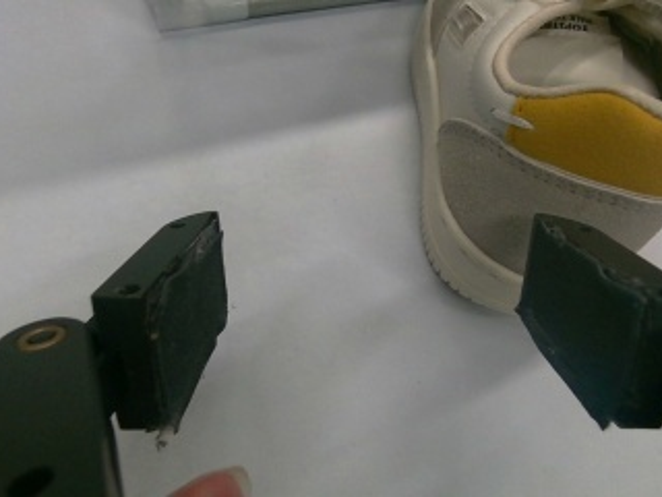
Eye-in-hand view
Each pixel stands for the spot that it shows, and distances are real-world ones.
> Pixel (660, 319) and pixel (394, 189): distance? Use a full sentence.
As the crow flies, pixel (660, 319) to pixel (394, 189) is 10.1 centimetres.
> Of pixel (660, 319) and pixel (394, 189), which has the smaller depth? Use a full sentence.
In the comparison between pixel (660, 319) and pixel (394, 189), the closer to the camera is pixel (660, 319).
> What distance is pixel (232, 170) from the camera at? Use a full sentence.
Pixel (232, 170) lies at roughly 15.1 centimetres from the camera.
> Work out which of pixel (387, 462) and pixel (269, 235) is closer to the camera. Use a full sentence.
Between pixel (269, 235) and pixel (387, 462), the nearer to the camera turns out to be pixel (387, 462).
> Is pixel (321, 251) in excess of 7 centimetres from the lens?
Yes
> What is the distance between the camera and pixel (553, 32)? Use a full sentence.
The distance between the camera and pixel (553, 32) comes out to 12.5 centimetres.
> Quick check: how far is pixel (269, 235) from pixel (321, 251)? Use a full sentence.
The real-world distance between pixel (269, 235) and pixel (321, 251) is approximately 1.7 centimetres.
